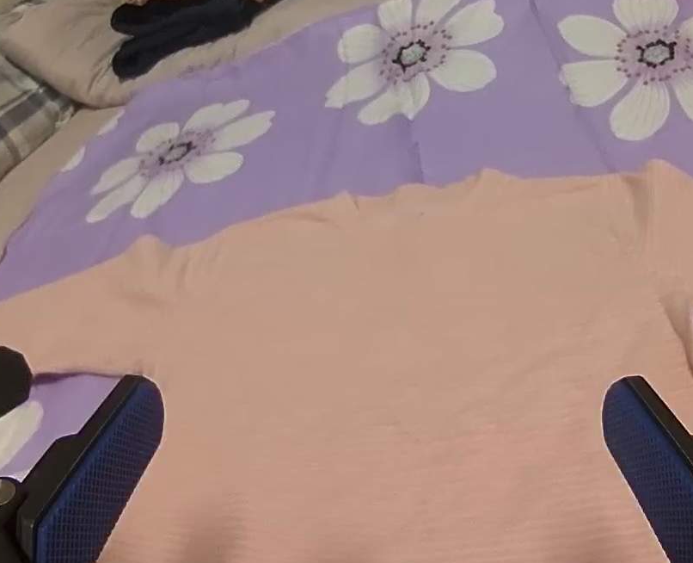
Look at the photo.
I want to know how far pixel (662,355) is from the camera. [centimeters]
About 26.3 cm
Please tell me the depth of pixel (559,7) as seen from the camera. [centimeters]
About 54.5 cm
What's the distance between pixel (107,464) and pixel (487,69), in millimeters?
About 568 mm
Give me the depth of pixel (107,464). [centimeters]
About 8.8 cm
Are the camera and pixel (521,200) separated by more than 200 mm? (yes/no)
Yes
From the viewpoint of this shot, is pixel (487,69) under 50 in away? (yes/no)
Yes
